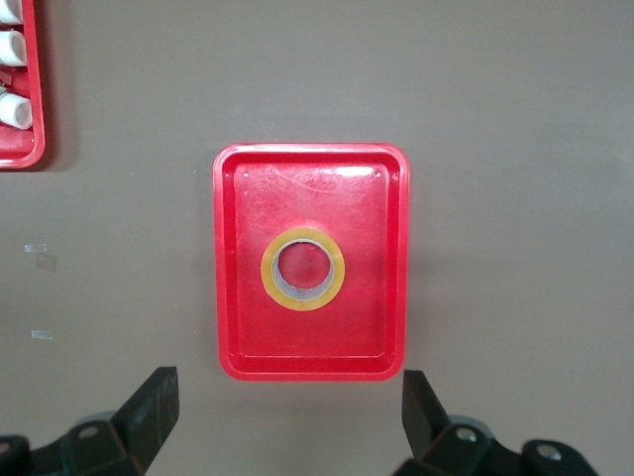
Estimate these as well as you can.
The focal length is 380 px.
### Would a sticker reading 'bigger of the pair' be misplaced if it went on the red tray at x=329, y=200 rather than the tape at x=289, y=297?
no

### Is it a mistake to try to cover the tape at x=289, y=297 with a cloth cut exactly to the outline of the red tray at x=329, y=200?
no

